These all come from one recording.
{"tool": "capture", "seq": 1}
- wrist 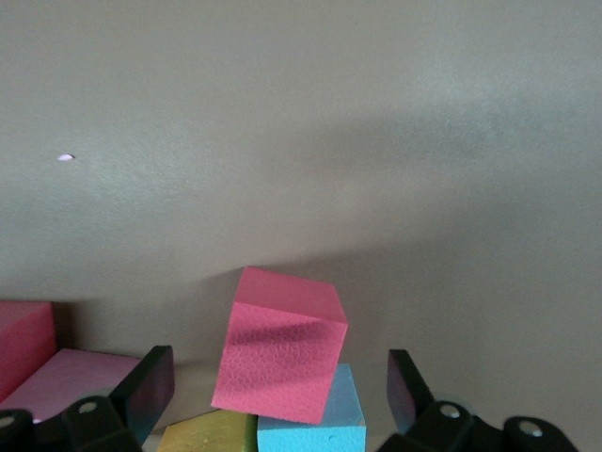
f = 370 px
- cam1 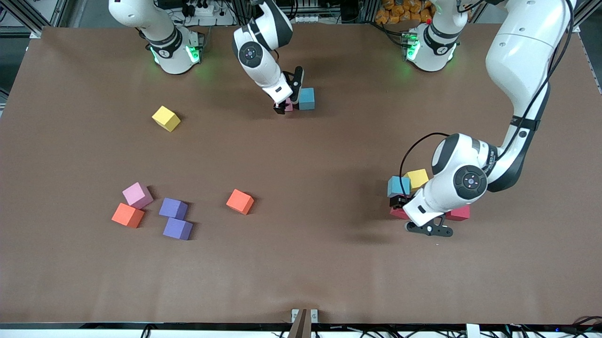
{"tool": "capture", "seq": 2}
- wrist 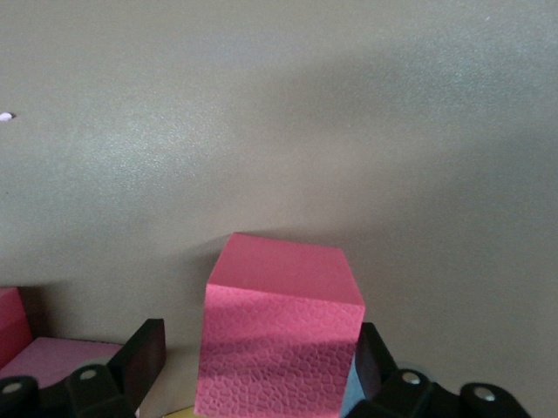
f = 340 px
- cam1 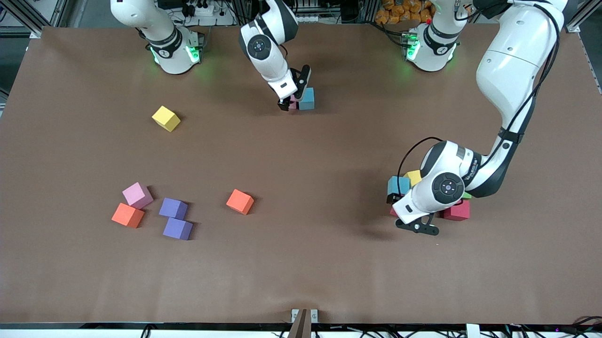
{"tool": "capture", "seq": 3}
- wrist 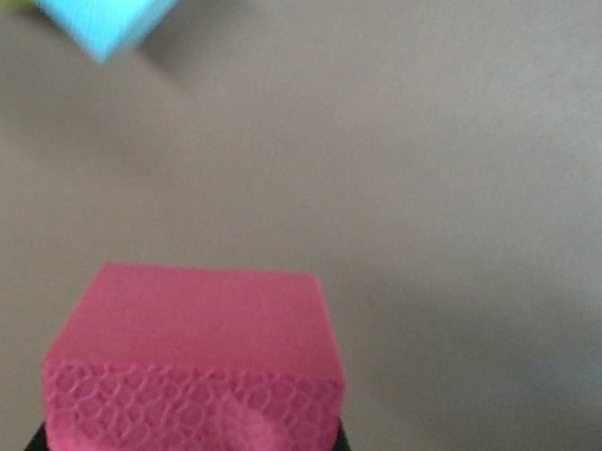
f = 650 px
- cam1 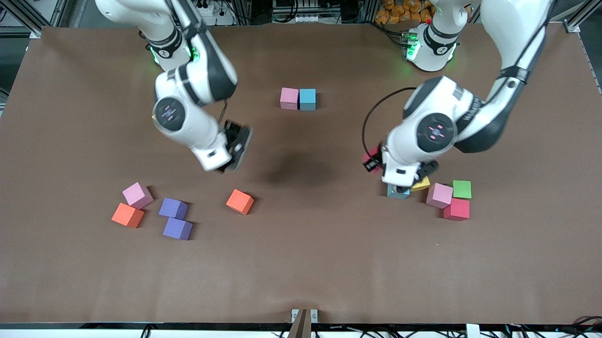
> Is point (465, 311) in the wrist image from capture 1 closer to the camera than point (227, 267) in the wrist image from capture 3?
Yep
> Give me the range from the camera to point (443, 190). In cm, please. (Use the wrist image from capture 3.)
35.8 centimeters
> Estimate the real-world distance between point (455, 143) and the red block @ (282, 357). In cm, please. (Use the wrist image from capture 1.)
16.6 centimeters
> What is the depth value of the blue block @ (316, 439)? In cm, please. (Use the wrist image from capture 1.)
19.7 centimeters
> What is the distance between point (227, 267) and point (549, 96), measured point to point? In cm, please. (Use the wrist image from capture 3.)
19.4 centimeters
